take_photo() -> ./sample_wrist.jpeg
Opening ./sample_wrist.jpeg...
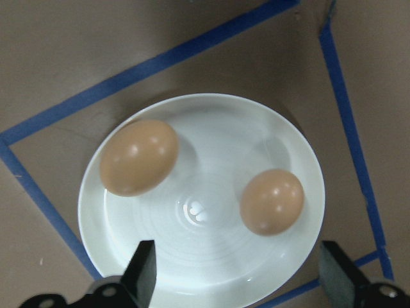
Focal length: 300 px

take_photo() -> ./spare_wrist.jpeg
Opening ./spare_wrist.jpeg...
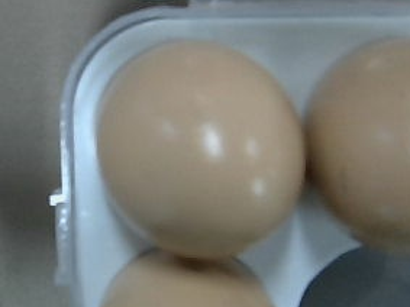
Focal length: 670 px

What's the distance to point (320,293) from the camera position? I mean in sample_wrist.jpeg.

Approximately 0.286 m.

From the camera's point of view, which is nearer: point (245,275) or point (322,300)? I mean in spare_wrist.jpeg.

Point (245,275).

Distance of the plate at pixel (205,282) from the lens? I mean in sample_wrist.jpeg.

Approximately 0.258 m.

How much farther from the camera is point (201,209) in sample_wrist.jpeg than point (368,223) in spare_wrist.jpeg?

0.108 m.

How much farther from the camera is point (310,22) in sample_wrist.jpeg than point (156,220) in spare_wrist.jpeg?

0.080 m.

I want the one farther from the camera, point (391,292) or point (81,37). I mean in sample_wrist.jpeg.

Point (81,37).

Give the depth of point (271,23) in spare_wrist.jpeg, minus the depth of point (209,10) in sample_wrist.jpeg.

-0.051 m.

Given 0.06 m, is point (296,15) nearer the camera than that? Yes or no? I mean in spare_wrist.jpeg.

No.

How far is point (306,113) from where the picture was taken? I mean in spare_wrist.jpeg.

Approximately 0.137 m.

